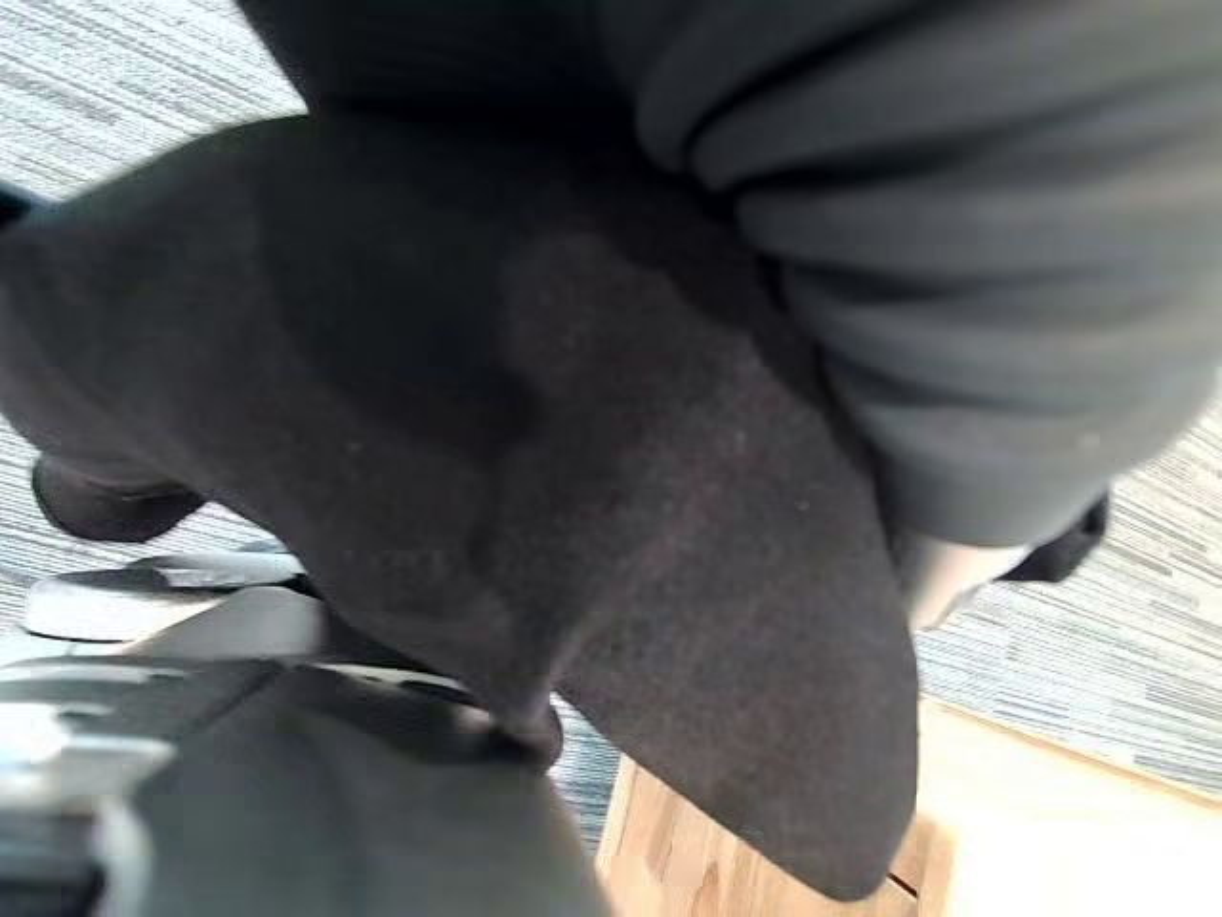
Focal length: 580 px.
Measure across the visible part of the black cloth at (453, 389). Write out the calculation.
True size ≈ 13.9 cm
Edges: (74, 201), (902, 612)
Size in pixels = √((902 − 74)² + (612 − 201)²) = 924 px
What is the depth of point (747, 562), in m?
0.078
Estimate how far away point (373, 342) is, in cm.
7.8
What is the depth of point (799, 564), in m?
0.079
